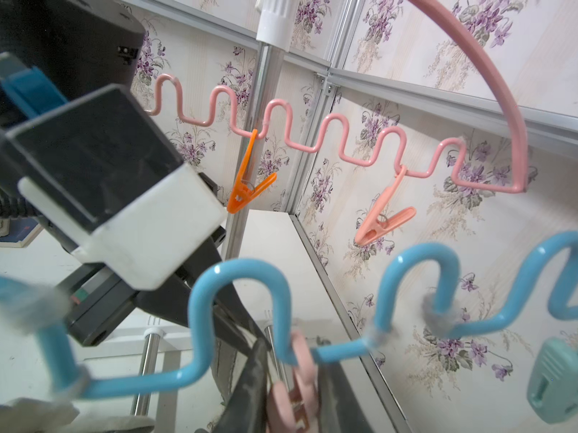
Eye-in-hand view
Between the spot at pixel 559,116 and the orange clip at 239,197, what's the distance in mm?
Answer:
roughly 307 mm
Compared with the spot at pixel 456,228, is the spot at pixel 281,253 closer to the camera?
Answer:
nope
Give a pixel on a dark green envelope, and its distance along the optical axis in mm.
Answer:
I don't see the dark green envelope anywhere in the frame.
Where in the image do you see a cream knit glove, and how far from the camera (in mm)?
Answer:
The camera can't see the cream knit glove from here.
